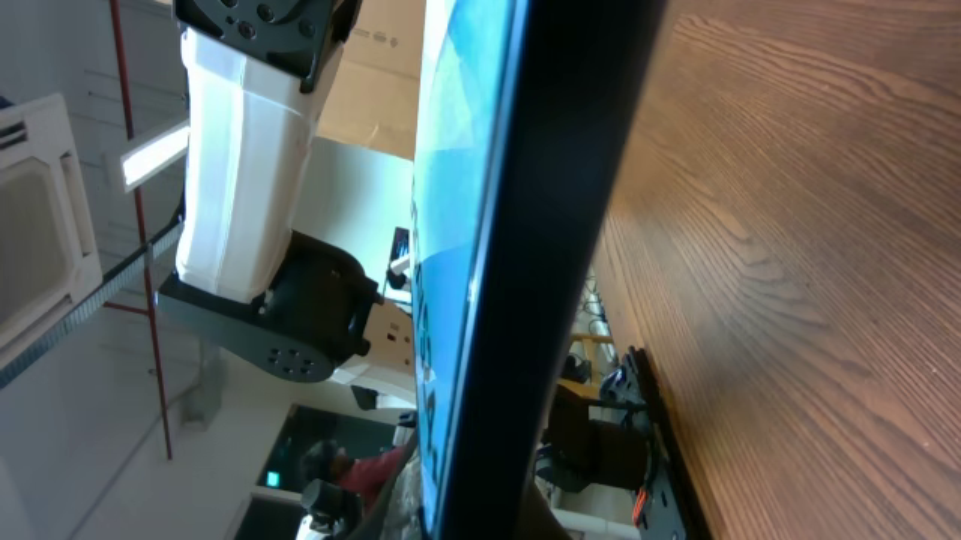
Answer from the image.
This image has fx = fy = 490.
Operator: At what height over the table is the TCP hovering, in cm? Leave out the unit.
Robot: 27.6
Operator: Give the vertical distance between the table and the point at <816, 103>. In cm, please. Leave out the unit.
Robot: 0.0
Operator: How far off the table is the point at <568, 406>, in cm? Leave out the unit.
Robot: 12.6
